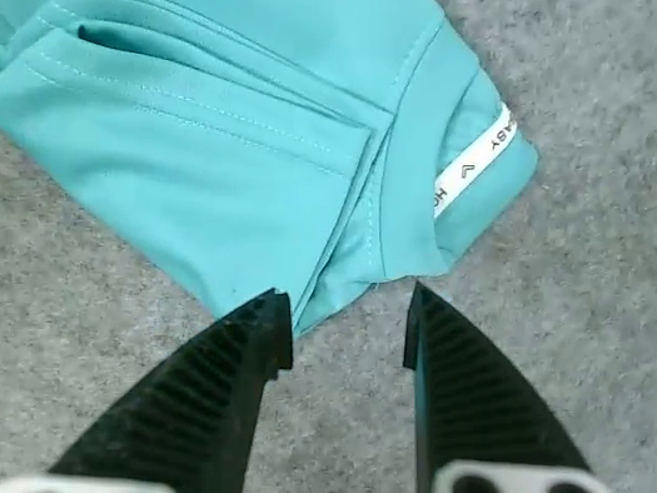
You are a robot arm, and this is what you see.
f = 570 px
Need depth of the surface at (55, 265) from the camera. [centimetres] Return JSON. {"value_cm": 22.2}
Tell me whether the surface at (234, 338) is closer to the camera than the surface at (11, 70). Return JSON. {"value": true}
Estimate the extra distance from the camera to the surface at (452, 269) compared with the surface at (243, 188). [centimetres] Return JSON. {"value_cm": 3.4}
